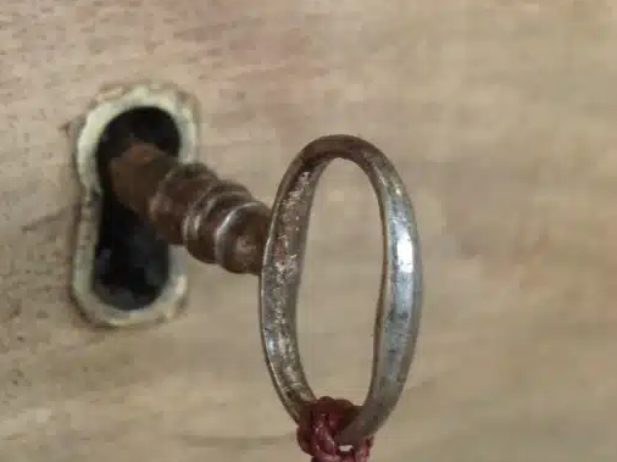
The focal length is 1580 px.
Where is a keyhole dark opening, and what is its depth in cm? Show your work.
Pixel: (122, 227)
Endpoints: (124, 310), (137, 107)
Apparent size = √((137 - 124)² + (310 - 107)²) = 203 px
True size ≈ 2.1 cm
Depth = focal length × true size / apparent size = 1580 × 2.1 / 203 = 16.3 cm
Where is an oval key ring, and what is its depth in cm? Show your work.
Pixel: (390, 289)
Endpoints: (337, 135), (346, 445)
Apparent size = √((346 - 337)² + (445 - 135)²) = 310 px
True size ≈ 2.7 cm
Depth = focal length × true size / apparent size = 1580 × 2.7 / 310 = 13.8 cm
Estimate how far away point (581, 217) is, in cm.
19.7
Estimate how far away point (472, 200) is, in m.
0.186
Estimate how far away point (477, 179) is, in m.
0.185
